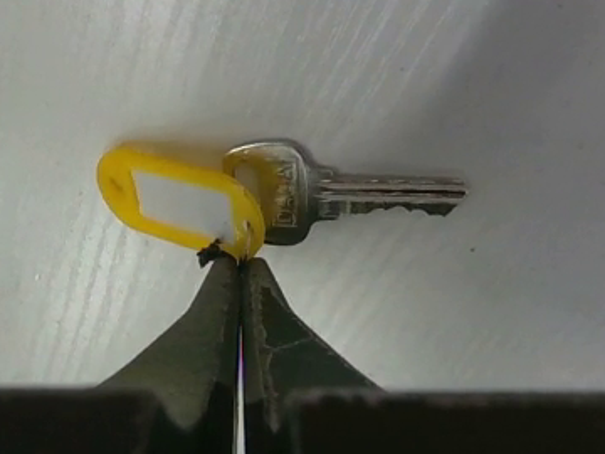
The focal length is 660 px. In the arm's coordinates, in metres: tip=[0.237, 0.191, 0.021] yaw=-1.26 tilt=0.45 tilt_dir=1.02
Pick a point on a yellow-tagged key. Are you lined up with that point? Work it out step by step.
Yellow-tagged key: at (180, 202)
Going straight down, the gripper lands at: (251, 252)
Gap right in the picture ~ -0.020 m
Gap up in the picture ~ 0.007 m
Picture right, in the arm's axes = (cos(yaw), sin(yaw)) = (cos(-1.26), sin(-1.26)) = (0.306, -0.952)
Picture up, in the arm's axes = (-sin(yaw), cos(yaw)) = (0.952, 0.306)
Move = gap right * picture right + gap up * picture up = -0.020 * (0.306, -0.952) + 0.007 * (0.952, 0.306) = (0.001, 0.021) m
Goal = tip + move = (0.237, 0.191) + (0.001, 0.021) = (0.238, 0.212) m
Length of the move = sqrt(0.001**2 + 0.021**2) = 0.021 m
Lined up (within 0.02 m)? 0.021 >= 0.02, so no
